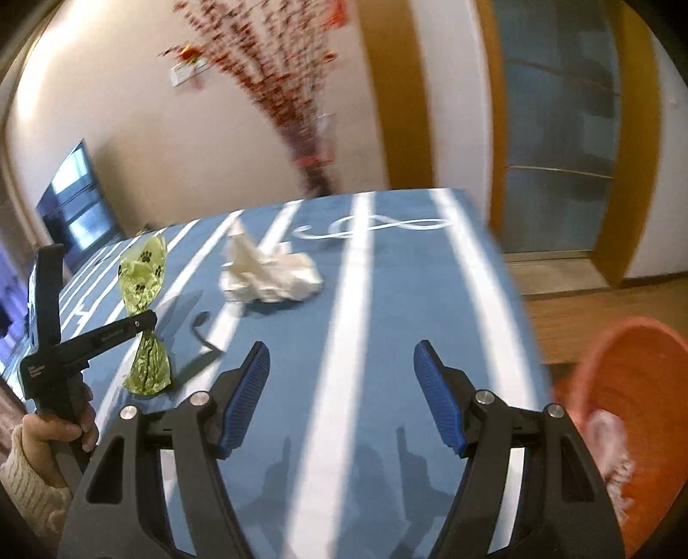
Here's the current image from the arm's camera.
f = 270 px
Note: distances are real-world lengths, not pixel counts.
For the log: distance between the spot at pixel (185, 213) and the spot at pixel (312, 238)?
961 mm

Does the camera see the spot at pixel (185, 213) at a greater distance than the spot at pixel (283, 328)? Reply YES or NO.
YES

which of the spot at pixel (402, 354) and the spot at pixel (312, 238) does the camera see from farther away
the spot at pixel (312, 238)

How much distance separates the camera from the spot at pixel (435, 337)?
204 mm

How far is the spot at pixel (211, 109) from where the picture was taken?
703 mm

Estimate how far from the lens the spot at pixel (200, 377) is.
211 mm

